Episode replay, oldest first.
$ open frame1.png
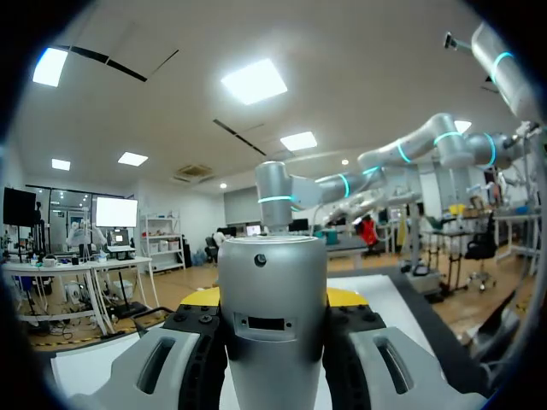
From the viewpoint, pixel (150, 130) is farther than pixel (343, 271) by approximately 1.37 m.
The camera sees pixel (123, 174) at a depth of 3.33 m.
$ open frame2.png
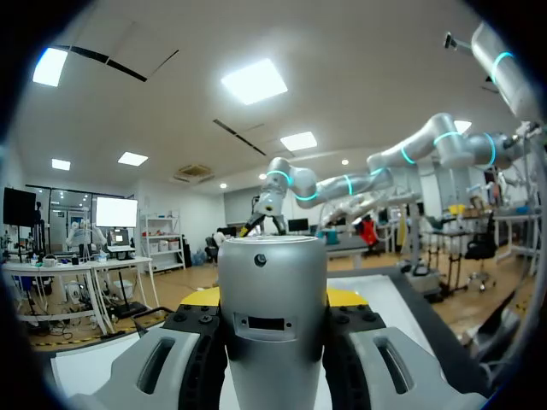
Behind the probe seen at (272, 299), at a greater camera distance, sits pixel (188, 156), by 3.32 m.
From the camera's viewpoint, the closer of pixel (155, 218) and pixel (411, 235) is pixel (411, 235).
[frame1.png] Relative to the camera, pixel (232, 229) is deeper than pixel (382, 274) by 4.99 m.
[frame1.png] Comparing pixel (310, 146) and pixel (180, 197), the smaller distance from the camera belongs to pixel (310, 146).
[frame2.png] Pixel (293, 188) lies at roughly 0.74 m from the camera.
